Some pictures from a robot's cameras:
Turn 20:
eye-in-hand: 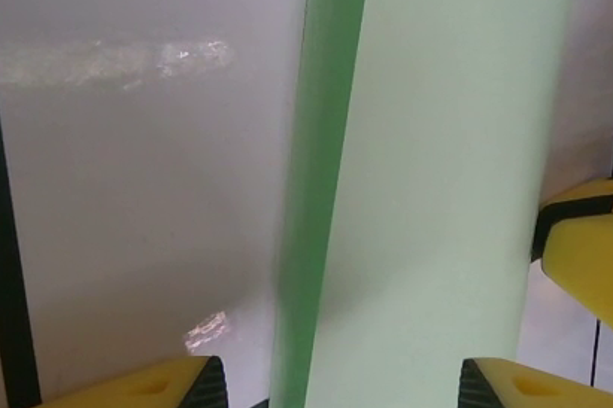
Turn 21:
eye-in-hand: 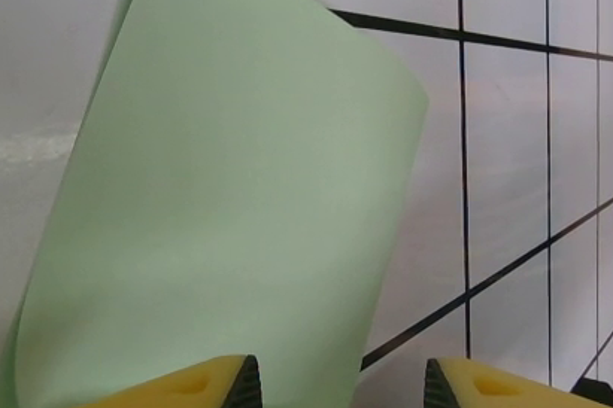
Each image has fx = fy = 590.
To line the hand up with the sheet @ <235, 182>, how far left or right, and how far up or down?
Move 0.024 m left and 0.011 m up to align with the sheet @ <235, 182>.
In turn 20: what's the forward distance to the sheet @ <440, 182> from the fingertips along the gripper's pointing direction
About 0.049 m, forward only.
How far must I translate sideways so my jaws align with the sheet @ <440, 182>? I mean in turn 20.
Looks like 0.022 m right.
